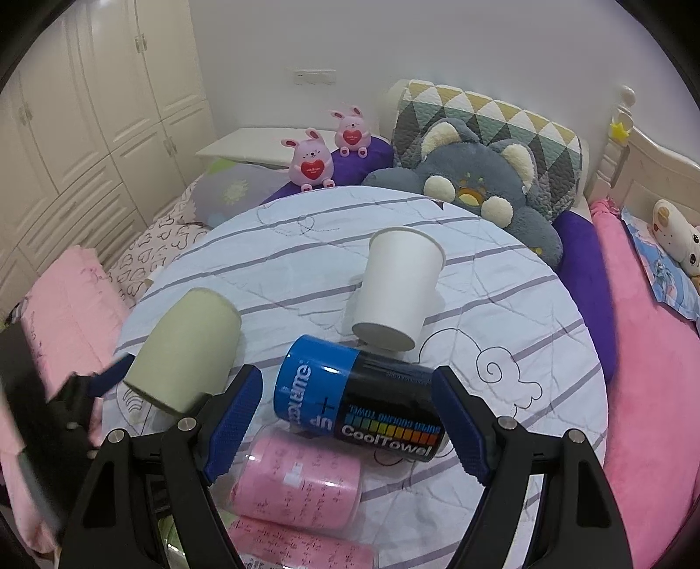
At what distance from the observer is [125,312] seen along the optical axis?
0.61m

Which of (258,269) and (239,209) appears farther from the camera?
(239,209)

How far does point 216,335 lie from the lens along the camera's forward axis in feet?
0.61

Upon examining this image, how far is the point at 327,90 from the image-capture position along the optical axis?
3.212ft

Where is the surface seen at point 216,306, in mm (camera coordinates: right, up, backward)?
(-102, -5, -197)

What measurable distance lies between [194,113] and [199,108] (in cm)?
5.1

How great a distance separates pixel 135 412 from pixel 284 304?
193mm

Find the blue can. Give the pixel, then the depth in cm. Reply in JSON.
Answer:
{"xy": [359, 394], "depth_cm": 14.7}

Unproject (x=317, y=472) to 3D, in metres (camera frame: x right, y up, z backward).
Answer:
(-0.015, -0.095, -0.127)

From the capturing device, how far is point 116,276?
92.3 centimetres

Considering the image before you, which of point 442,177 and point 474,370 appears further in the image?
point 442,177

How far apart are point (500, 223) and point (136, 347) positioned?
812 mm

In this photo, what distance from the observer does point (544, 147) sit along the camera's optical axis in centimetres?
57.1

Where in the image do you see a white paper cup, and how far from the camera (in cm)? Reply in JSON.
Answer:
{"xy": [398, 289], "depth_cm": 19.8}

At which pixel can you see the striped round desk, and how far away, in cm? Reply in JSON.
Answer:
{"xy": [503, 272], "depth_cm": 26.9}

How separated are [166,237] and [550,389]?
4.522ft

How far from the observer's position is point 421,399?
141 mm

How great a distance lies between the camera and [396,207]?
34.4cm

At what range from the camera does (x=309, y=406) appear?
0.15 meters

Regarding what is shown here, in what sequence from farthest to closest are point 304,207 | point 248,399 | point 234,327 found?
1. point 304,207
2. point 234,327
3. point 248,399
